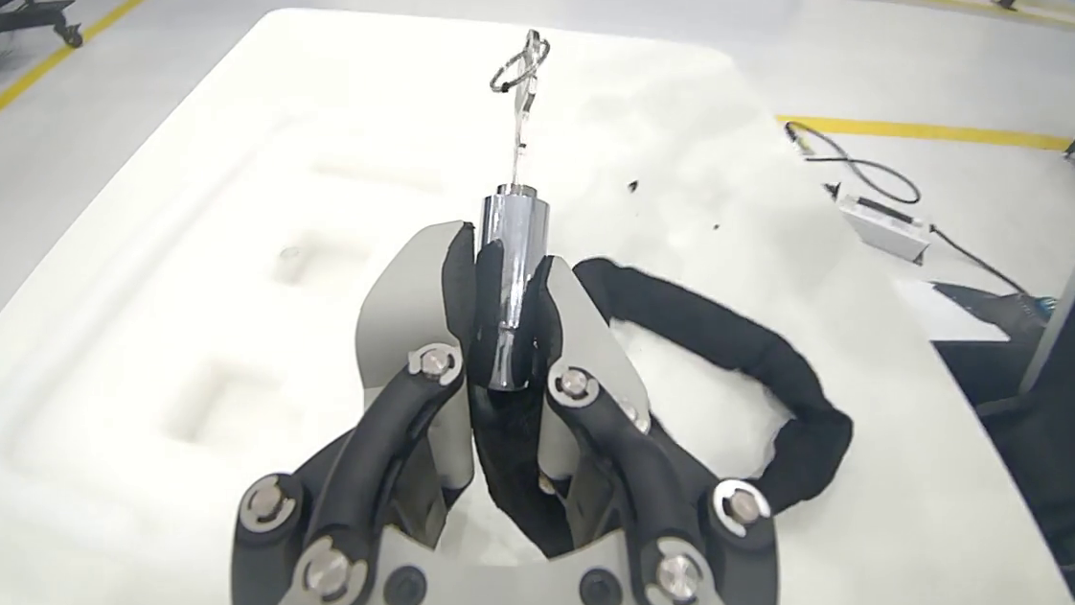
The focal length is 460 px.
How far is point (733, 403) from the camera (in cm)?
25.4
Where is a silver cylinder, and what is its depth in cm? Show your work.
Pixel: (514, 215)
Opposite edges: (499, 389), (518, 185)
Span in the image = √((518 - 499)² + (389 - 185)²) = 205 px
True span ≈ 5.2 cm
Depth = focal length · true span / span in the image = 460 · 5.2 / 205 = 11.7 cm
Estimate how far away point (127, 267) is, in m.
0.245
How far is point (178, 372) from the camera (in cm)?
20.7
